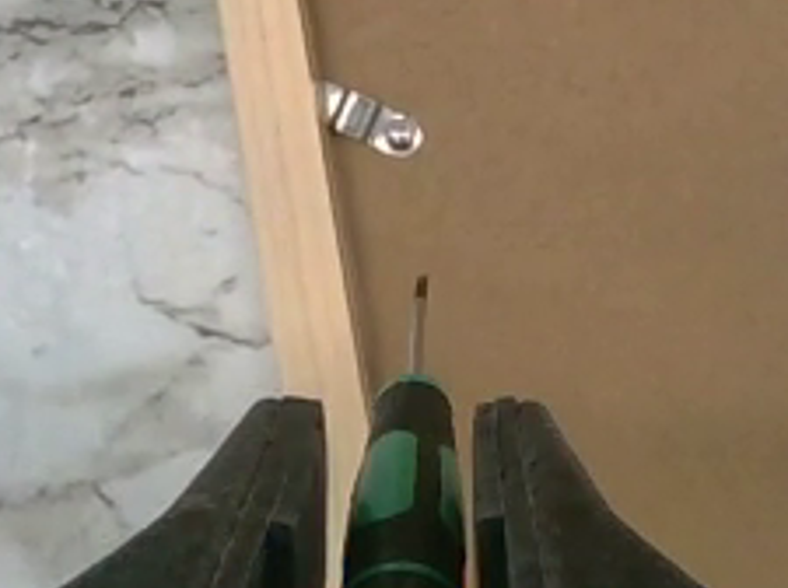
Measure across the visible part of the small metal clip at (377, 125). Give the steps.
Real size ≈ 2.0 cm
Edges: (321, 102), (421, 143)
Apparent size = sqrt((421 - 321)^2 + (143 - 102)^2) = 108 px
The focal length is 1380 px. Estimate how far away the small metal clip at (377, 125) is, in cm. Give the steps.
Depth = focal length * real size / apparent size = 1380 * 2.0 / 108 = 25.6 cm
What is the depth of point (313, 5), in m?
0.257
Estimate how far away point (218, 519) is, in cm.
10.6
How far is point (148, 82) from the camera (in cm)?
27.0
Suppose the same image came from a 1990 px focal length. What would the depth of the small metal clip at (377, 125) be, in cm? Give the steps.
Depth = focal length * real size / apparent size = 1990 * 2.0 / 108 = 36.9 cm
